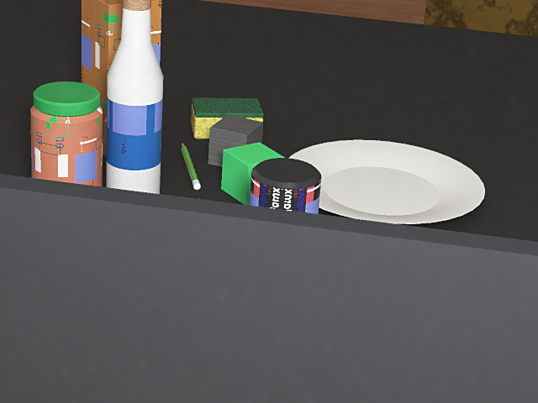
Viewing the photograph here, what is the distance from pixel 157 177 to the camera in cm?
134.6

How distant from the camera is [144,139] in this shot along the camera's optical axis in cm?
131.0

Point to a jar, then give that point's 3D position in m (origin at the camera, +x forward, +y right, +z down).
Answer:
(66, 133), at (1.238, -0.205, -0.069)

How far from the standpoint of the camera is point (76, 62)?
68.92 inches

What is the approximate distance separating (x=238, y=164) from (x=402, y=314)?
1.936 ft

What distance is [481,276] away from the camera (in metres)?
0.761

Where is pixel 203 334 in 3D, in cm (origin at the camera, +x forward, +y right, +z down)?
(81.0, -4.3, 8.9)

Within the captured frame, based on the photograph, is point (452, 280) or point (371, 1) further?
point (371, 1)

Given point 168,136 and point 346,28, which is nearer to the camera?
point 168,136

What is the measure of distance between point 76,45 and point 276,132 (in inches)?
16.54

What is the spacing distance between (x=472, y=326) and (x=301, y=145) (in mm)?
766

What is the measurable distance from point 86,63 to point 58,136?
0.757 feet

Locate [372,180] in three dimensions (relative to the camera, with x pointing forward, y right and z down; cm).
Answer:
(143.0, 12.2, -2.5)

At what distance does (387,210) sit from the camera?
135.7 cm

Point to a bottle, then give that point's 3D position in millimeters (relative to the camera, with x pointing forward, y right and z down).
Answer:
[134, 106], at (1290, -142, -101)

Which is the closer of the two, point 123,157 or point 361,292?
point 361,292

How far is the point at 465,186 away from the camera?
1.408m

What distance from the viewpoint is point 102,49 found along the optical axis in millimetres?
1403

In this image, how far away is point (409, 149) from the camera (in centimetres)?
149.2
